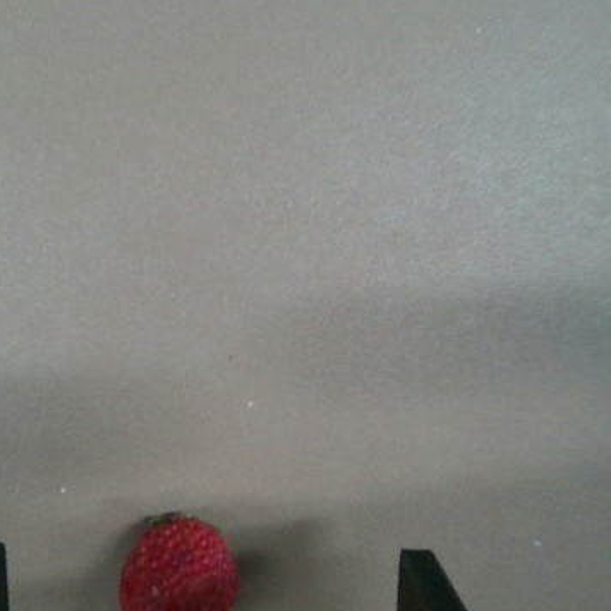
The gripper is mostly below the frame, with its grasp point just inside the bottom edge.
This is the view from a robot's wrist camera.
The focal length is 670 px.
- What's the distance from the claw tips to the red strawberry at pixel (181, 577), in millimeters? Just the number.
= 8
